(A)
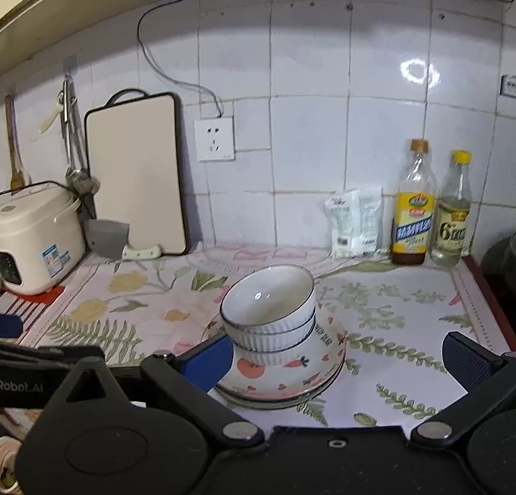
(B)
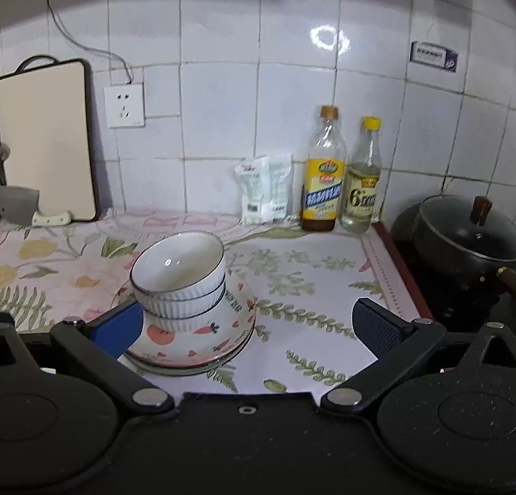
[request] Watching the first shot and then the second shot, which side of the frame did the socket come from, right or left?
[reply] Right
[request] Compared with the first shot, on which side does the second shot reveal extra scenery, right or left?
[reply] Right
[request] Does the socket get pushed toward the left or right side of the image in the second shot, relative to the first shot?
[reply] Left
